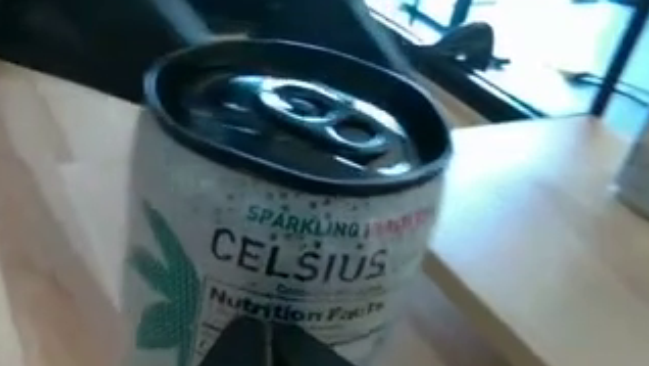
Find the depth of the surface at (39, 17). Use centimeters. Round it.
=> The depth is 16 cm.
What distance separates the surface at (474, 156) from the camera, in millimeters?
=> Estimated at 364 mm.
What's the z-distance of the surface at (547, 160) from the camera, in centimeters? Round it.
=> It's roughly 38 cm from the lens.
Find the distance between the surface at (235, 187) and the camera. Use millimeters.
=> It's about 101 mm away.
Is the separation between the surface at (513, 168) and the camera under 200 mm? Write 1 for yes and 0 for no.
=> 0
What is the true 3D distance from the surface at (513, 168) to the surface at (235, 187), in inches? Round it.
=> About 11 in.
